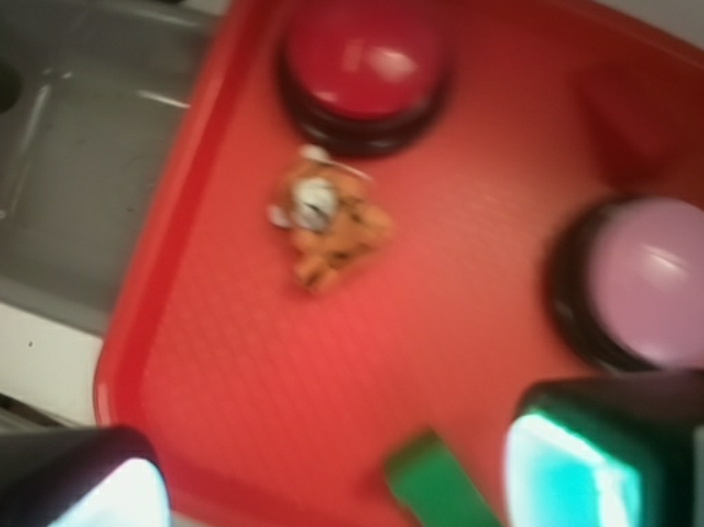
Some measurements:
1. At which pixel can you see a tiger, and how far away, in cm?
(328,224), 22.5 centimeters
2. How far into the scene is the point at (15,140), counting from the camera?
about 24.9 centimeters
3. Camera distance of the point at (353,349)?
about 23.0 centimeters
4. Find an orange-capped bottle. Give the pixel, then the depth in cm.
There isn't an orange-capped bottle in this view.
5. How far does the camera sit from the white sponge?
This image doesn't seem to have a white sponge in it.
